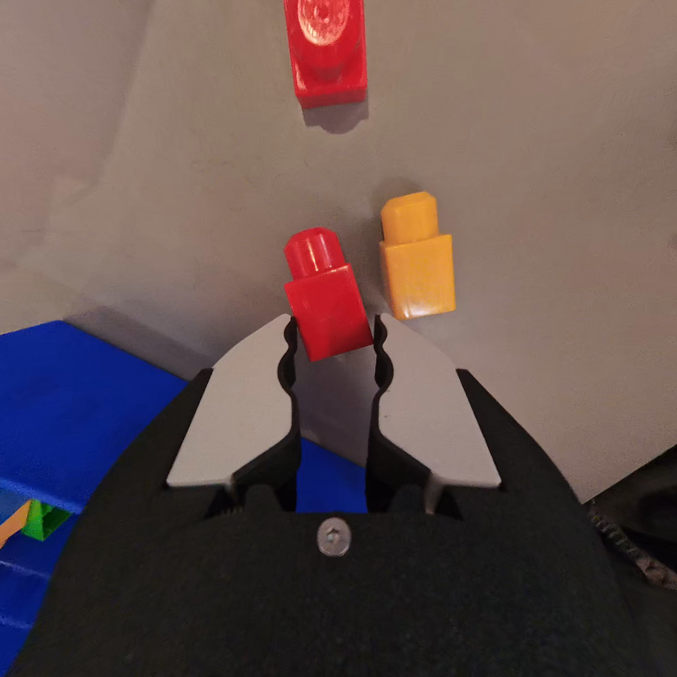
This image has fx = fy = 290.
> Which has the lower depth value, the point at column 607, row 388 or the single-stud red block at column 328, row 311?
A) the point at column 607, row 388
B) the single-stud red block at column 328, row 311
B) the single-stud red block at column 328, row 311
> Depth of the point at column 635, row 524 minus depth of the counter at column 145, row 182?
A) 29 centimetres
B) 15 centimetres
C) 8 centimetres
D) 4 centimetres
B) 15 centimetres
> The point at column 517, row 30 vs the point at column 635, row 502: is the first one nearer the camera?
A) No
B) Yes
B) Yes
> What is the distance between the camera and the point at column 648, row 125?
A) 14 centimetres
B) 7 centimetres
C) 3 centimetres
A) 14 centimetres
> What is the distance between the camera and the point at column 190, row 478?
A) 6 centimetres
B) 13 centimetres
A) 6 centimetres
> Less than 40 centimetres from the camera: is that where the point at column 517, row 333 is?
A) No
B) Yes
B) Yes
> Please estimate how far the single-stud red block at column 328, row 311 lies from the counter at column 145, row 182.
A) 4 centimetres
B) 13 centimetres
C) 7 centimetres
B) 13 centimetres
